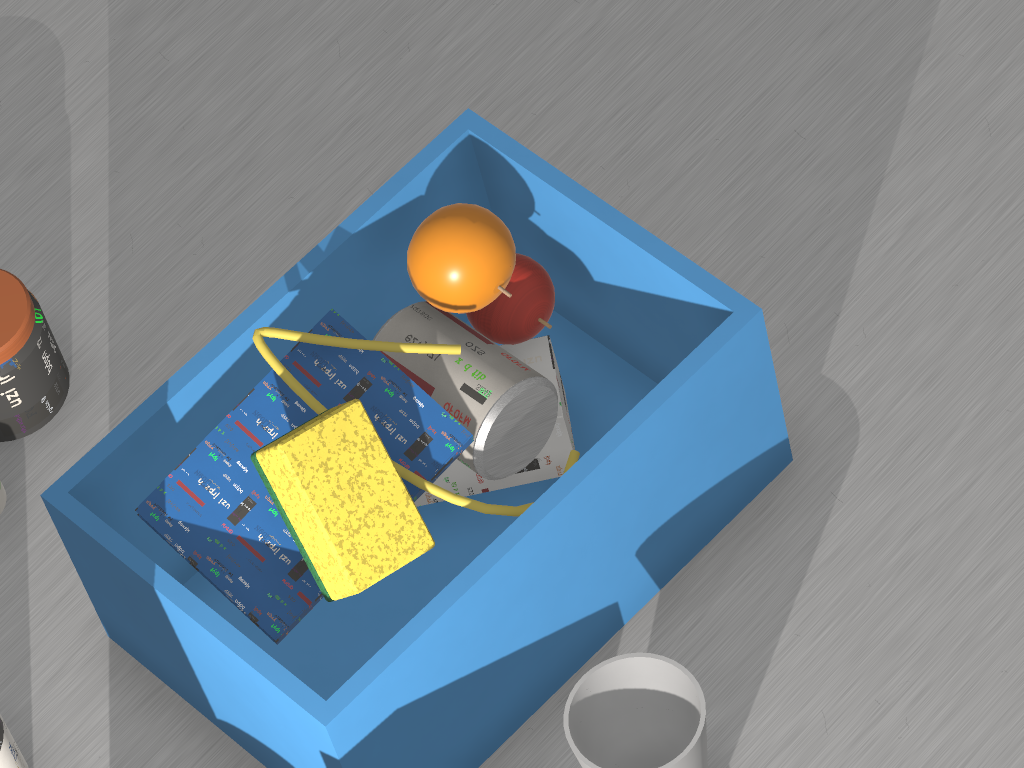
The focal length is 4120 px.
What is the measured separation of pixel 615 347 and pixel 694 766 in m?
0.378

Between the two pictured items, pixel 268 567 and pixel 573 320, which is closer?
pixel 268 567

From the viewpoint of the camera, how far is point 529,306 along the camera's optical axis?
8.673ft

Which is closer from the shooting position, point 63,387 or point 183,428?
point 183,428

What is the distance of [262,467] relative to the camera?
2491 millimetres

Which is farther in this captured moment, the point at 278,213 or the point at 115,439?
the point at 278,213

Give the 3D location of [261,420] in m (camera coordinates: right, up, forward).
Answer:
(-0.155, -0.023, 2.554)

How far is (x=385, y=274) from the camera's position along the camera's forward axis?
267.4 cm

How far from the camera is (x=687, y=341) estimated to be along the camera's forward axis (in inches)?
103.49

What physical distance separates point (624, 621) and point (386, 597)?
0.521ft

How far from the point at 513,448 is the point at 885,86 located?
17.00 inches

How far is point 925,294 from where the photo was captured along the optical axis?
272.9 centimetres

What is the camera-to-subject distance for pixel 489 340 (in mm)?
2607

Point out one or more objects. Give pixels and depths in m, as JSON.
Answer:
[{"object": "sponge", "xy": [343, 500], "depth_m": 2.482}]

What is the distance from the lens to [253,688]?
2.484m

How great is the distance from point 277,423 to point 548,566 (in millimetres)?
194

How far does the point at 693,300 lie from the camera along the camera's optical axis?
257.3 cm

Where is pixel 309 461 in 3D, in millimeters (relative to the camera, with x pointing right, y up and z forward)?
(-122, -47, 2475)
